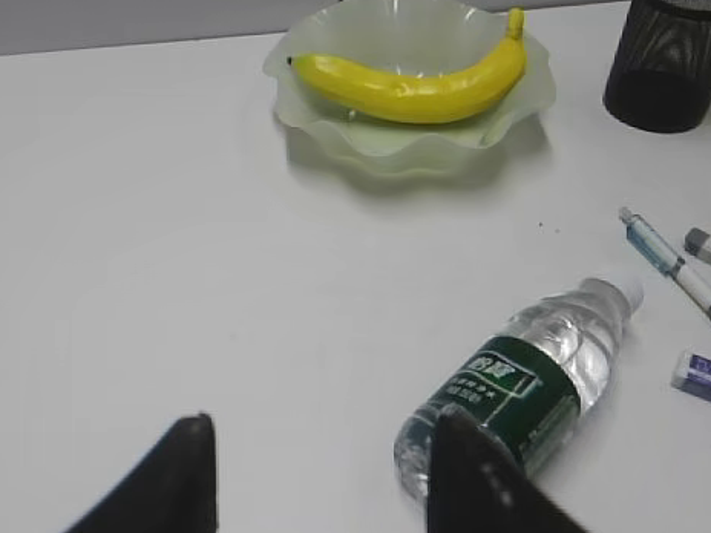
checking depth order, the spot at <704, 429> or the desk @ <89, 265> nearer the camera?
Should be the spot at <704, 429>.
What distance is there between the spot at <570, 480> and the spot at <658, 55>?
Approximately 33.2 centimeters.
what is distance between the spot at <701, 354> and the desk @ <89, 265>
37.4 centimeters
